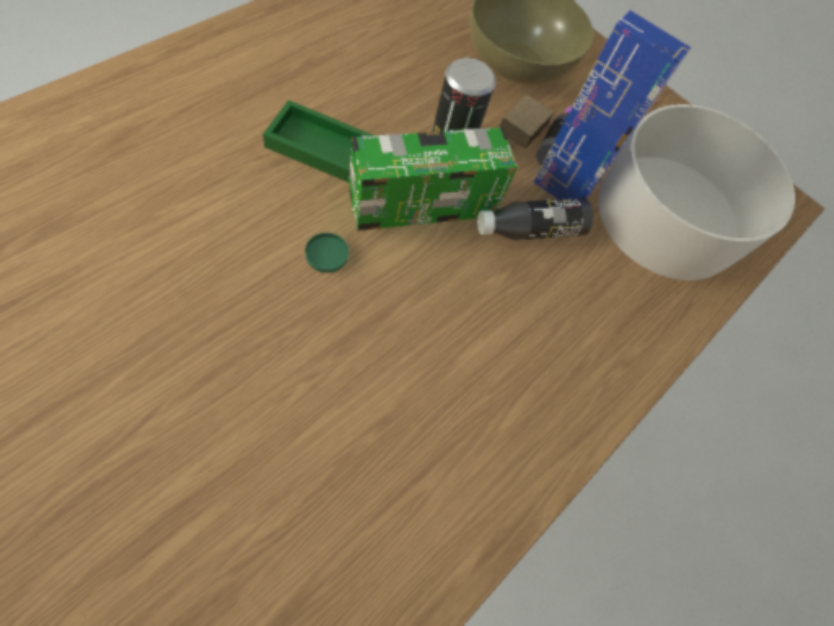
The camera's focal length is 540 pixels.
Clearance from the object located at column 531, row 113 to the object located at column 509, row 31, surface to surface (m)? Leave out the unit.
0.020
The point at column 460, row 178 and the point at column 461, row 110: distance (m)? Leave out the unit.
0.113
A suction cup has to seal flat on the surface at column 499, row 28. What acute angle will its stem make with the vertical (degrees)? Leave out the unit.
38
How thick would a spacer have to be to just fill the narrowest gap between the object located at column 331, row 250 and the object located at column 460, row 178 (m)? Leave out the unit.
0.027
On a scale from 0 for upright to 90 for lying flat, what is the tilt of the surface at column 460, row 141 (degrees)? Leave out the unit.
90
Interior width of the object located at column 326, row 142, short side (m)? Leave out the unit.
0.057
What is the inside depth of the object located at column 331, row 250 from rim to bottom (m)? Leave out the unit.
0.009
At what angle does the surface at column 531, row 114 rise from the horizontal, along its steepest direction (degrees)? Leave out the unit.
0
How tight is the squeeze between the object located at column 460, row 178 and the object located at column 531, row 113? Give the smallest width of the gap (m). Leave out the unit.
0.095
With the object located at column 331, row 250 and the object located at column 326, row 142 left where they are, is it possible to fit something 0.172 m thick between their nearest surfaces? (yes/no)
No
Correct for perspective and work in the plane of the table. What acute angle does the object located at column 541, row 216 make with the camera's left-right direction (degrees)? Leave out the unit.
10
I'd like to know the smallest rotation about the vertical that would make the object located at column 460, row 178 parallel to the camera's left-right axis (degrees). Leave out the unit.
13
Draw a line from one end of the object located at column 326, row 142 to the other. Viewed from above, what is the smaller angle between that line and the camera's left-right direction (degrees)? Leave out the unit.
22
